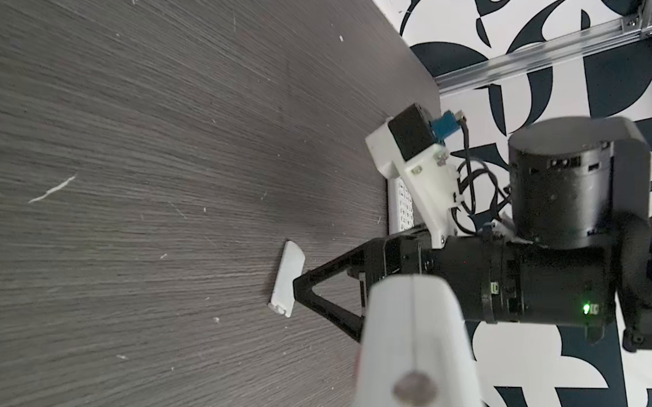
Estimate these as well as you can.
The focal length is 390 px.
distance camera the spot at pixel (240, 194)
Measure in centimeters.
Approx. 32.0 cm.
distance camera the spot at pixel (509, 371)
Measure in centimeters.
Approx. 72.4 cm.
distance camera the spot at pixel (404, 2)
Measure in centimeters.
Approx. 65.8 cm.
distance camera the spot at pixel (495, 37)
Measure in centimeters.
Approx. 74.2 cm.
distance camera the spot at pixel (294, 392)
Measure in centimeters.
Approx. 32.7 cm.
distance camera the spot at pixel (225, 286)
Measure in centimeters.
Approx. 29.3 cm.
